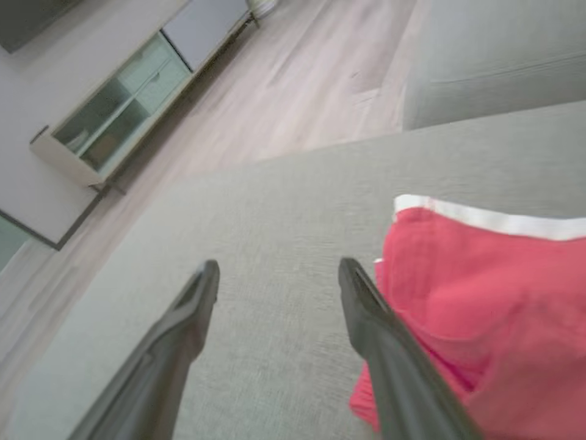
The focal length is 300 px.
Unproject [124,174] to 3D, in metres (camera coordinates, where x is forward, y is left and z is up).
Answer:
(2.089, 1.193, 0.324)

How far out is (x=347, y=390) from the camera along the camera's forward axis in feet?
0.543

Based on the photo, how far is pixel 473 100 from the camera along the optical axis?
37.9 centimetres

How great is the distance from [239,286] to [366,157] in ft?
0.576

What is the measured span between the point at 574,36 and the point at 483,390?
1.310ft

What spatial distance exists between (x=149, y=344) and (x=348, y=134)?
1.047 m

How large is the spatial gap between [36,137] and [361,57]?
5.925 ft

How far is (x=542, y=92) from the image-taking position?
340 millimetres

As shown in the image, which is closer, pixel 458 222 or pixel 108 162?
pixel 458 222

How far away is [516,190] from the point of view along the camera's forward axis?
0.198m

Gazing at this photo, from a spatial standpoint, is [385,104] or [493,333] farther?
[385,104]

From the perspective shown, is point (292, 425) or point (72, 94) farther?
point (72, 94)

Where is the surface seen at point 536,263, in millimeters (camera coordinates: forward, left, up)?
(126, -100, -18)

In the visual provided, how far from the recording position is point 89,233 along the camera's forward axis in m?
1.737

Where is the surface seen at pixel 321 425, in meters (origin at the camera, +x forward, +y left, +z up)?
(0.160, -0.017, -0.115)

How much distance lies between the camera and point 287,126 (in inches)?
51.06

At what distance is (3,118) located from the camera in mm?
1573

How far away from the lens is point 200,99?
2270mm

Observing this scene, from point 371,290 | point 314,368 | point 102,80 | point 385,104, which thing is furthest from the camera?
point 102,80

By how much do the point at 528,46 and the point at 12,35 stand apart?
2301 millimetres

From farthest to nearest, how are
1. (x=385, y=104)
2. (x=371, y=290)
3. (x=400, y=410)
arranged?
(x=385, y=104) → (x=371, y=290) → (x=400, y=410)

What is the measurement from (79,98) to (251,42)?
139.3 cm

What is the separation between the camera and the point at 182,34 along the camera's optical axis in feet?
6.846
